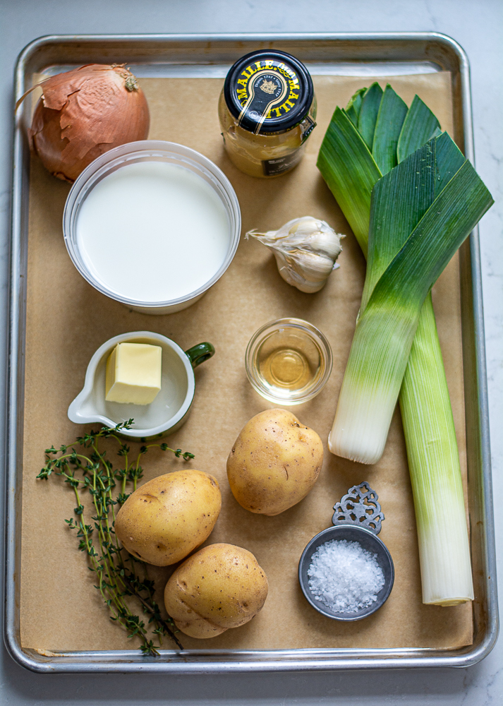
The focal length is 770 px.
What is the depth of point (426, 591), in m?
0.533
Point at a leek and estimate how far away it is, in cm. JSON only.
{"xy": [420, 369], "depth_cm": 54.6}
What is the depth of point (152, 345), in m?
0.530
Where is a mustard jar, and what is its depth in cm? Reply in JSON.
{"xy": [267, 113], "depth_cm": 50.8}
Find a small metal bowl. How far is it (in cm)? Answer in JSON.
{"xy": [358, 534], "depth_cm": 54.1}
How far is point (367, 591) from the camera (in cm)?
53.3
